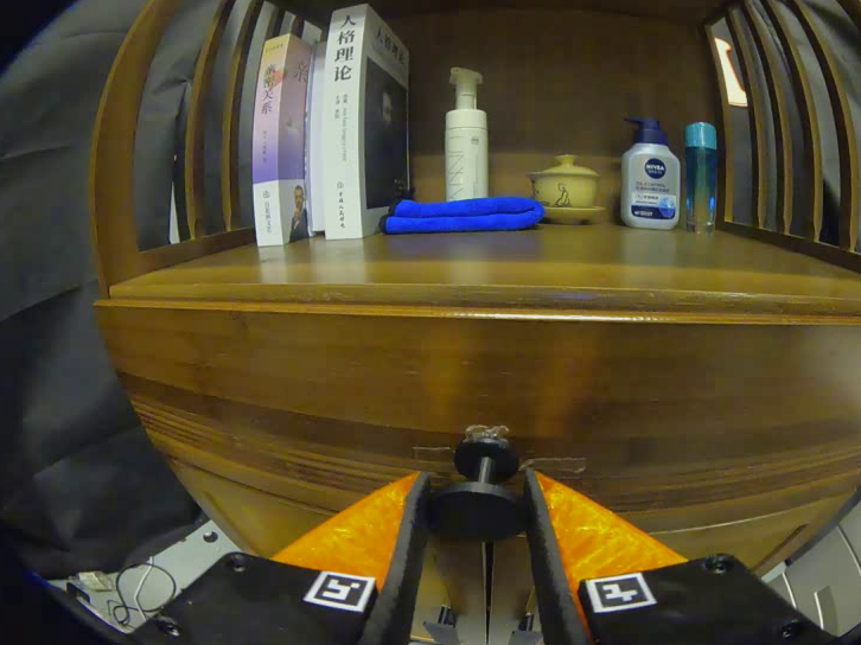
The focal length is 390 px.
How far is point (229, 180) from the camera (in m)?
0.278
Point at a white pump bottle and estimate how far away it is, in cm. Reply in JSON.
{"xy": [466, 139], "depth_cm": 33.8}
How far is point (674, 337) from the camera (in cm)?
13.4
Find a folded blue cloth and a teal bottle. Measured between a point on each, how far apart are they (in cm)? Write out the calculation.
Folded blue cloth: at (464, 215), depth ≈ 31.5 cm
Teal bottle: at (700, 174), depth ≈ 34.2 cm
Gap across the image ≈ 25.9 cm
Depth gap = 34.2 − 31.5 = 2.7 cm
Distance = √(gap across the image² + depth gap²) = √(25.9² + 2.7²) = 26.0 cm
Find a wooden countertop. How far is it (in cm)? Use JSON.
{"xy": [549, 270], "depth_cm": 16.6}
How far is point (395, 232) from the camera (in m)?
0.312
